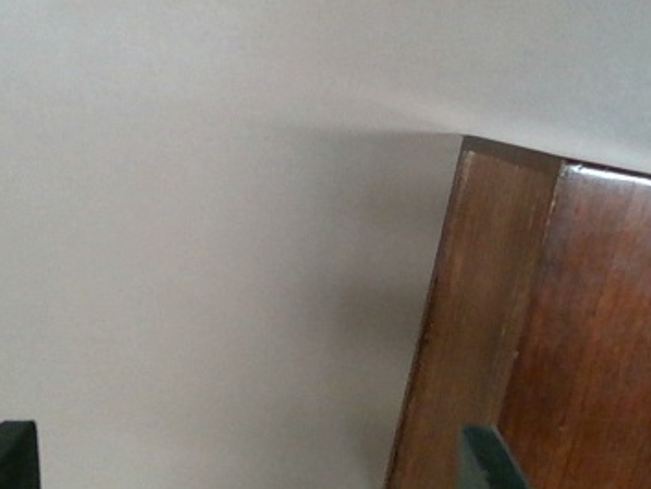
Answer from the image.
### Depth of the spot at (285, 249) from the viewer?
60.8 cm

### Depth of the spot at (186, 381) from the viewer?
62.8 cm

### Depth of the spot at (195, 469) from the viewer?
64.6 cm

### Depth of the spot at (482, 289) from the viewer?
49.0 cm

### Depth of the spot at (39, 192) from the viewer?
58.6 cm

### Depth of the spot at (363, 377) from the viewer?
63.7 cm

